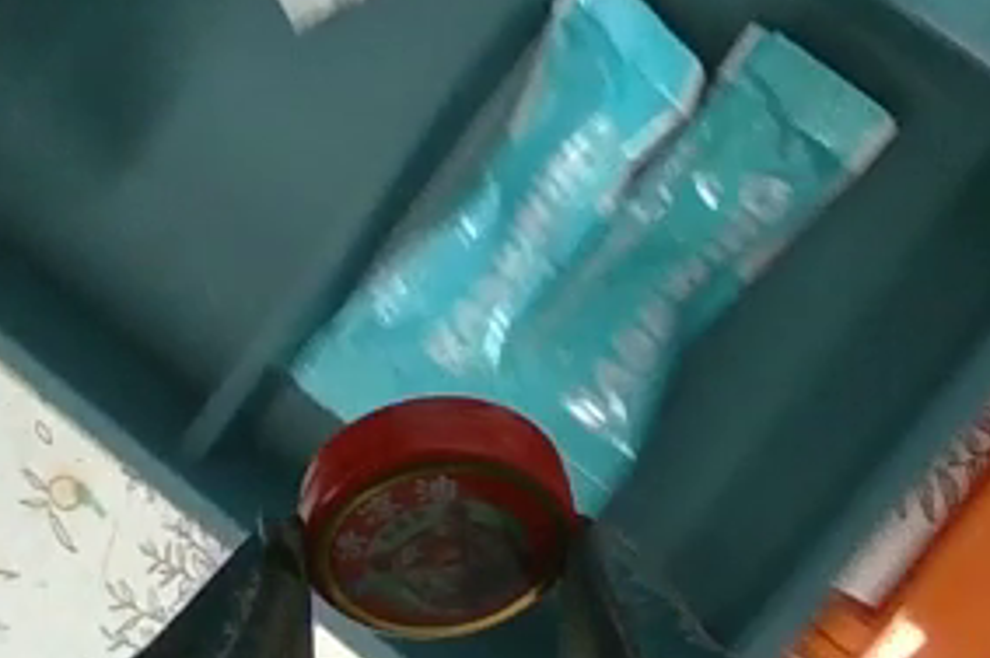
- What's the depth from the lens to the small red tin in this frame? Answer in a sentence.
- From the lens, the small red tin is about 13.5 centimetres away.
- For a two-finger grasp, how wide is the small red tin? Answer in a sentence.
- The width across the small red tin works out to 2.4 centimetres.
